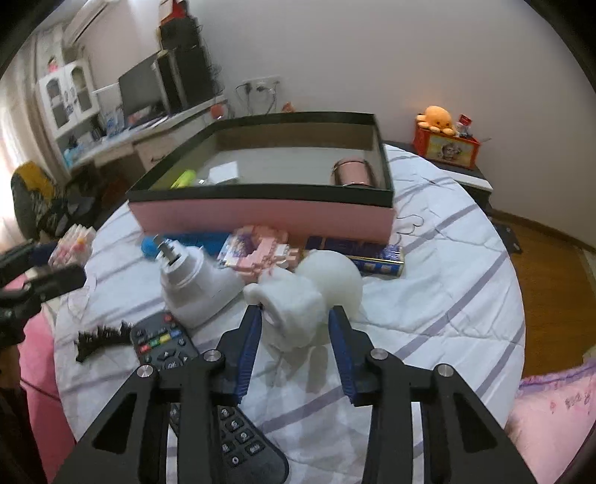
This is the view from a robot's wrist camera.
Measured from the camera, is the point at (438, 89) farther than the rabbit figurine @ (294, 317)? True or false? True
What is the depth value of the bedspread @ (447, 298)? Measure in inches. Roughly 5.6 in
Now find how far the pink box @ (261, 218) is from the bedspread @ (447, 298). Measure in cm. Roughly 16.1 cm
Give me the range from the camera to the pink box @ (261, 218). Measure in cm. Roughly 18.6 cm
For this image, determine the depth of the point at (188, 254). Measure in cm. Roughly 13.5 cm
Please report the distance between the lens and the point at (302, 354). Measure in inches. Roughly 5.2 in
